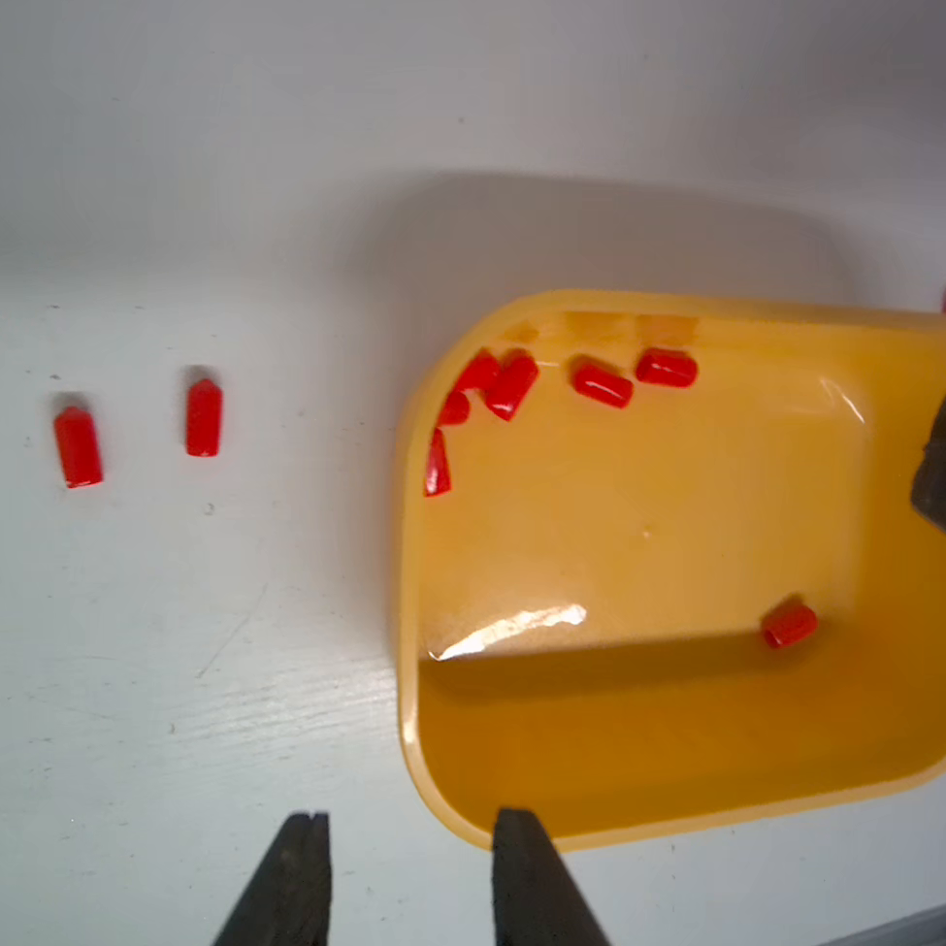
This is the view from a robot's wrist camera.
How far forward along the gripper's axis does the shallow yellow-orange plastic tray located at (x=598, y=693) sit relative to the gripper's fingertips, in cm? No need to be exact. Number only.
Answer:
14
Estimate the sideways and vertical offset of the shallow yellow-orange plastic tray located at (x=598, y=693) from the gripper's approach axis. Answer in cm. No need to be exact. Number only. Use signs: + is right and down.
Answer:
[8, 11]
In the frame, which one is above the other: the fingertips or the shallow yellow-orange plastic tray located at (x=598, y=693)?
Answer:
the shallow yellow-orange plastic tray located at (x=598, y=693)
